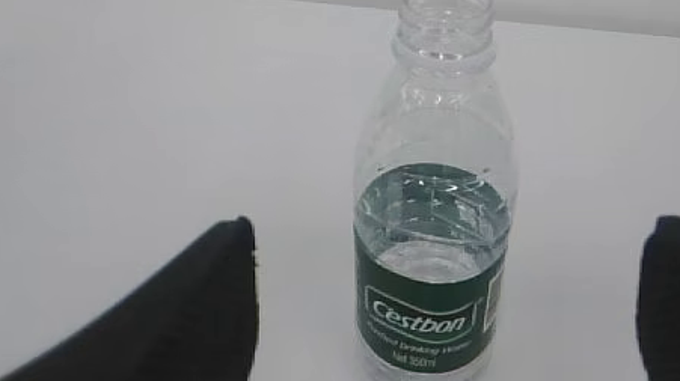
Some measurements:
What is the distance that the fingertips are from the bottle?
Straight-line range from the fingertips to the bottle: 11.9 cm.

